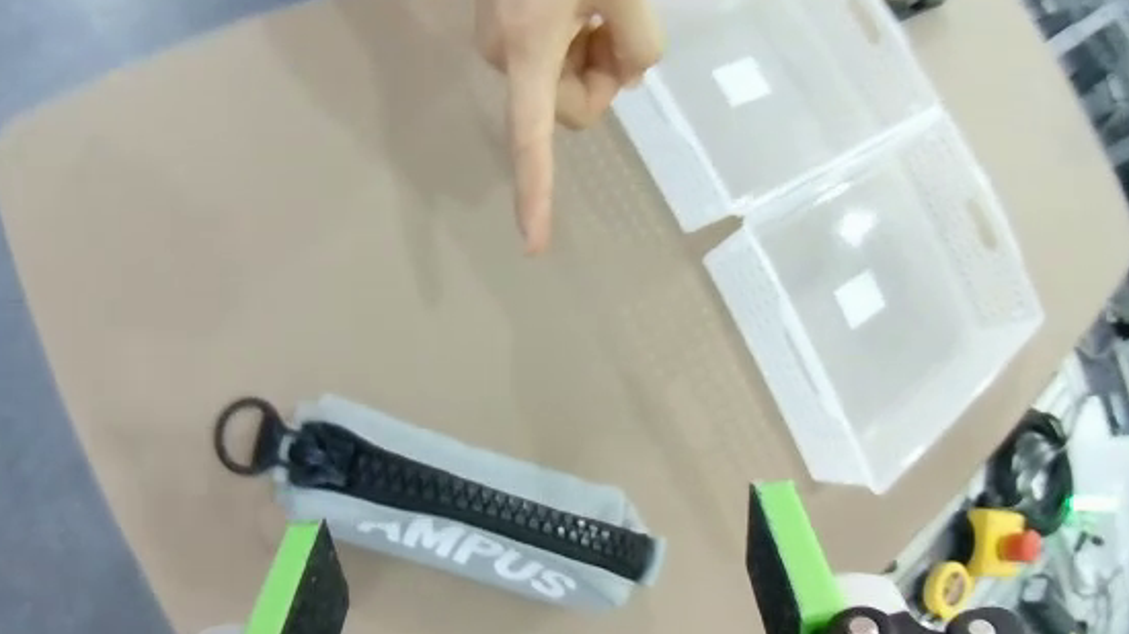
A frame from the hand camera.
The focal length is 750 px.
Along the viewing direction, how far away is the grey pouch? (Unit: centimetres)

Around 35.0 centimeters.

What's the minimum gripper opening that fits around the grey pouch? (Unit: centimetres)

I'd estimate 7.5 centimeters.

